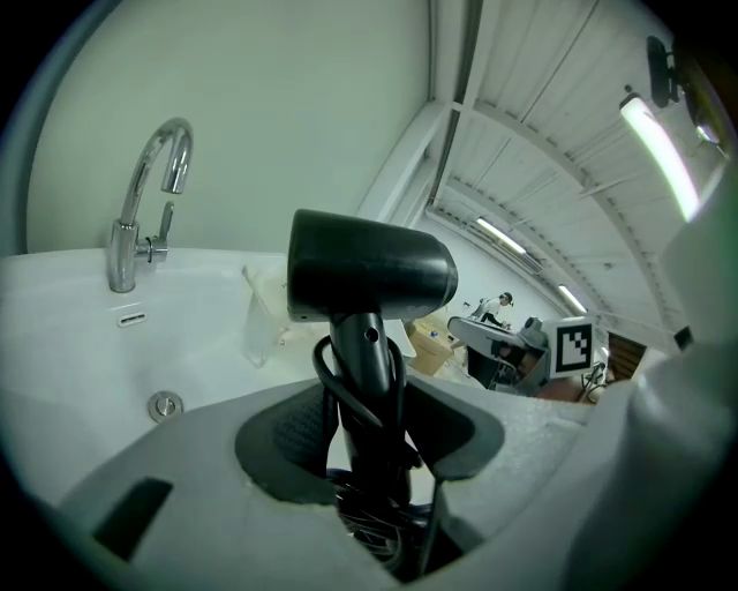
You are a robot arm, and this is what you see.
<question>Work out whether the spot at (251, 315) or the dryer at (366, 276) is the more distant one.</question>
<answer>The spot at (251, 315).</answer>
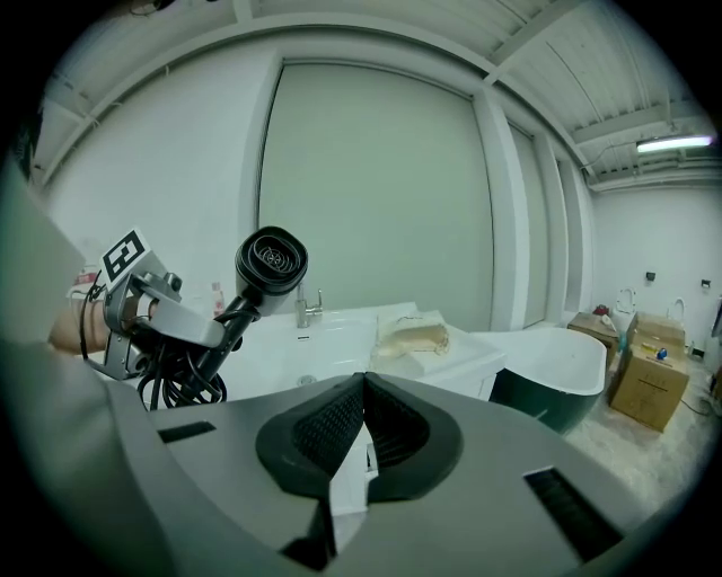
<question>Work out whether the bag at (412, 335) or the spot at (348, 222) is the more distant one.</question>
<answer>The spot at (348, 222).</answer>
